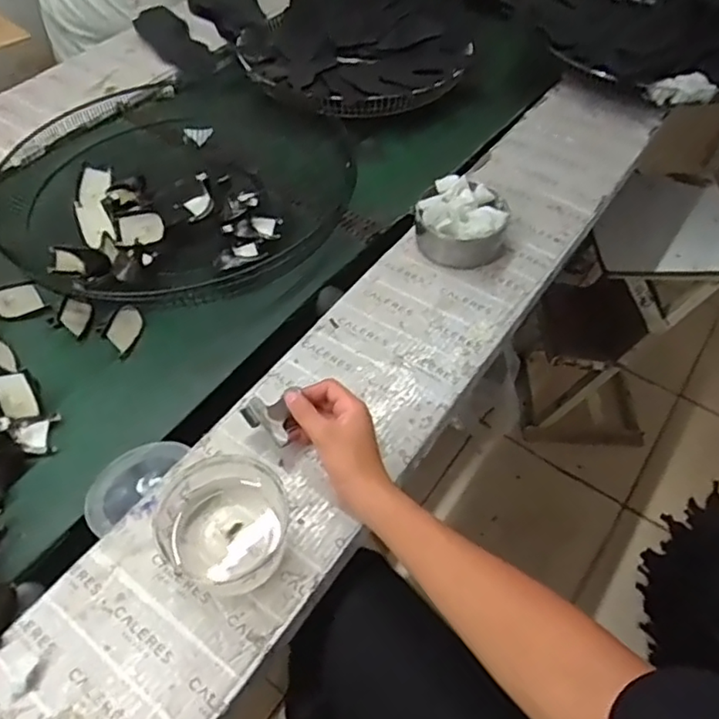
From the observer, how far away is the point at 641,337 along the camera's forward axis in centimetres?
137.9

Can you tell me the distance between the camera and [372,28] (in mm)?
1291

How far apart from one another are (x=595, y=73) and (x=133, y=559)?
1.002 metres

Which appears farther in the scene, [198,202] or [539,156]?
[539,156]

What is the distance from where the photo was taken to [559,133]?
3.366 feet

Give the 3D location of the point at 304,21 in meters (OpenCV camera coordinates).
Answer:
(-0.112, -0.683, 1.250)

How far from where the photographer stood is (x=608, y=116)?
1.027m

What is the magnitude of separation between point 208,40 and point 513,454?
1219 mm

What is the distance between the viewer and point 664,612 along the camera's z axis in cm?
126.2

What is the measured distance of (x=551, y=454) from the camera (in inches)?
64.20

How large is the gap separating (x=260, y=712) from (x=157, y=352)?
85.3 cm

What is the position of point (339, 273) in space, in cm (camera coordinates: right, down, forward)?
(-2.8, -11.7, 83.9)

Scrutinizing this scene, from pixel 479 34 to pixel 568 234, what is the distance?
57.7 centimetres

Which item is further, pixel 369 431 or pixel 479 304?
pixel 479 304

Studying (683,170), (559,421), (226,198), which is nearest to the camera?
(226,198)

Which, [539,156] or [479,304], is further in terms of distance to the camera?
[539,156]

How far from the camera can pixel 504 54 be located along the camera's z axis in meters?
1.164

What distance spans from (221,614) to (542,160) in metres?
0.802

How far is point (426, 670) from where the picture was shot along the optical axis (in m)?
0.550

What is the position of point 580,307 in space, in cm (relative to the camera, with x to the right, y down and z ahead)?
(53.6, -12.6, 149.7)

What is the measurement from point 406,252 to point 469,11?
0.658 m

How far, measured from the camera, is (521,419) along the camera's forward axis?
5.454 feet

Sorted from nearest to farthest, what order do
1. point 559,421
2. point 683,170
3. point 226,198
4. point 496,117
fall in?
1. point 226,198
2. point 496,117
3. point 683,170
4. point 559,421
